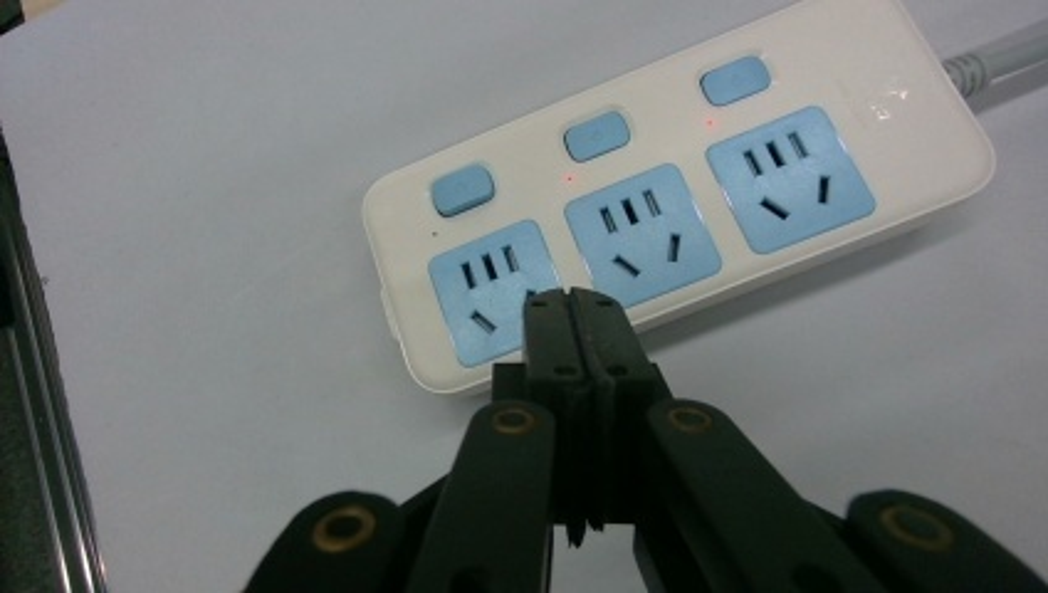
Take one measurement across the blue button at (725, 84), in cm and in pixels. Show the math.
Actual span ≈ 1.8 cm
Edge pixels: (704, 93), (764, 69)
Span in the image = √((764 - 704)² + (93 - 69)²) = 65 px
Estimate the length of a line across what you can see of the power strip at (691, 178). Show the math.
Actual span ≈ 16.5 cm
Edge pixels: (385, 297), (947, 79)
Span in the image = √((947 - 385)² + (297 - 79)²) = 603 px
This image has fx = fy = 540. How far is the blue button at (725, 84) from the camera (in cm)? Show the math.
Depth = focal length × actual span / span in the image = 540 × 1.8 / 65 = 15.0 cm
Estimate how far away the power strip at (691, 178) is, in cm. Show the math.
Depth = focal length × actual span / span in the image = 540 × 16.5 / 603 = 14.8 cm
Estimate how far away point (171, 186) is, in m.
0.21
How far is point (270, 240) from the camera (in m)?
0.20
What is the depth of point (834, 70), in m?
0.15
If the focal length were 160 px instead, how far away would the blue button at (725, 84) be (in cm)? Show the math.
Depth = focal length × actual span / span in the image = 160 × 1.8 / 65 = 4.4 cm
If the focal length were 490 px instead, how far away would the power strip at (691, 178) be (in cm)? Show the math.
Depth = focal length × actual span / span in the image = 490 × 16.5 / 603 = 13.4 cm
